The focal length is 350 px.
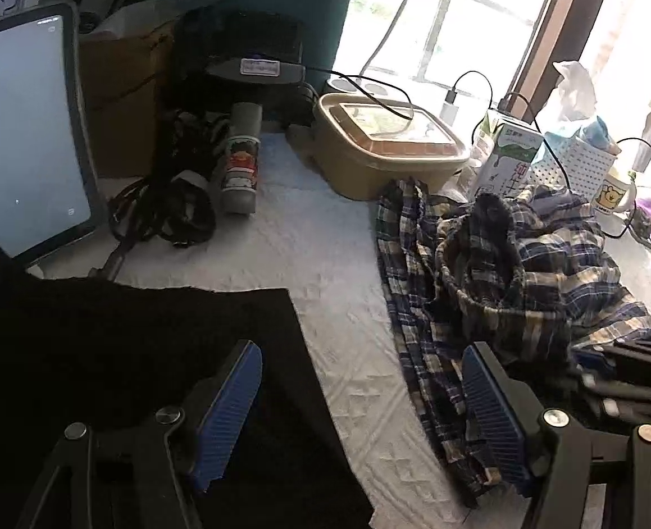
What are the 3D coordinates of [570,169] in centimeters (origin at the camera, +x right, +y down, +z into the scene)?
(32.2, -12.6, 36.1)

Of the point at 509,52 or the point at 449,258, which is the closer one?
the point at 449,258

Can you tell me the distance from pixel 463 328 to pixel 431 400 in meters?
0.059

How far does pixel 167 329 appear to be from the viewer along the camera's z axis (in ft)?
0.502

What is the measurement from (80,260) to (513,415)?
248 millimetres

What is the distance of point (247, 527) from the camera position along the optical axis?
0.366 feet

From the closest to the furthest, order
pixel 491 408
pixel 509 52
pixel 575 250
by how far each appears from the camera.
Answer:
pixel 491 408 → pixel 575 250 → pixel 509 52

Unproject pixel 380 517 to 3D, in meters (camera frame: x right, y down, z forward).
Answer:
(0.023, 0.123, 0.134)

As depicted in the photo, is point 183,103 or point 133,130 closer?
point 133,130

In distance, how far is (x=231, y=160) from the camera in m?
0.236

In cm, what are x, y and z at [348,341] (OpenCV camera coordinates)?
(1.3, 4.7, 20.5)

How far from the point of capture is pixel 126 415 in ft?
0.423

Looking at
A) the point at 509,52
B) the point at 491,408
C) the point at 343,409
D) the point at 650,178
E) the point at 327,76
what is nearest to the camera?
the point at 491,408

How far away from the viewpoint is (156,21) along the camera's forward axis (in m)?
0.186

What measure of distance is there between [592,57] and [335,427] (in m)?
2.405

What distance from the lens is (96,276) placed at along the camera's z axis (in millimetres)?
180

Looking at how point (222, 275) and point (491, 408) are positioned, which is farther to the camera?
point (222, 275)

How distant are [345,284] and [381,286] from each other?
27mm

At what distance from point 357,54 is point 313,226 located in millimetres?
1760

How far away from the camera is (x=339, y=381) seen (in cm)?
18.6

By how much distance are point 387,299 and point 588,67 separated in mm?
2306

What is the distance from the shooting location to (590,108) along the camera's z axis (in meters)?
0.356

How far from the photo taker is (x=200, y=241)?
0.235 m
